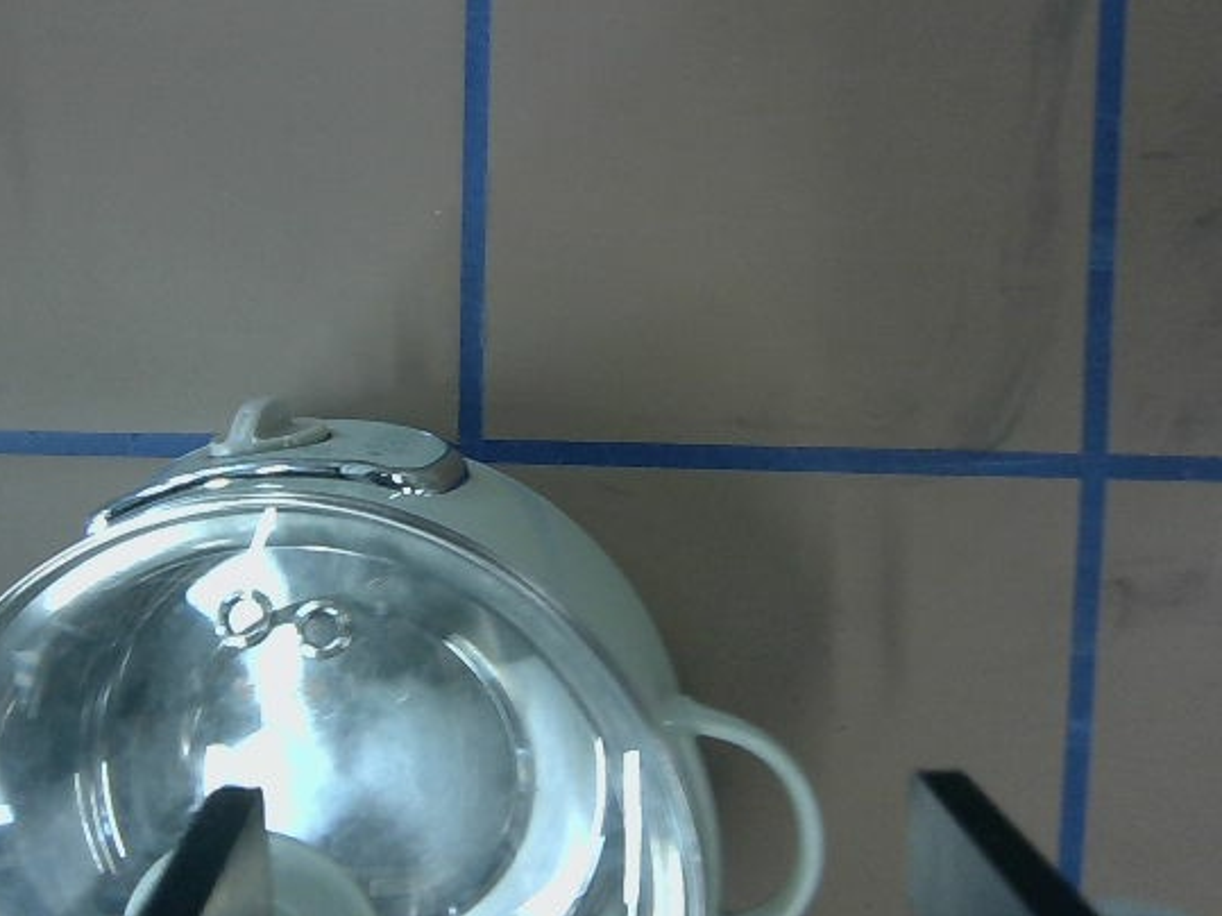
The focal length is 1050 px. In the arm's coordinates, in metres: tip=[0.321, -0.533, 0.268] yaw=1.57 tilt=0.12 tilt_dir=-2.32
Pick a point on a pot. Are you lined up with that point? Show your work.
Pot: at (332, 615)
Going straight down, the gripper lands at: (590, 600)
Offset right in the picture ≈ -0.095 m
Offset up in the picture ≈ -0.018 m
Picture right, in the arm's axes = (cos(yaw), sin(yaw)) = (cos(1.57), sin(1.57)) = (0.001, 1.000)
Picture up, in the arm's axes = (-sin(yaw), cos(yaw)) = (-1.000, 0.001)
Move = offset right * picture right + offset up * picture up = -0.095 * (0.001, 1.000) + (-0.018) * (-1.000, 0.001) = (0.018, -0.095) m
Target = tip + move = (0.321, -0.533) + (0.018, -0.095) = (0.339, -0.628) m
Distance to move = sqrt(0.018^2 + (-0.095)^2) = 0.097 m
Lined up (within 0.02 m)? 0.097 >= 0.02, so no
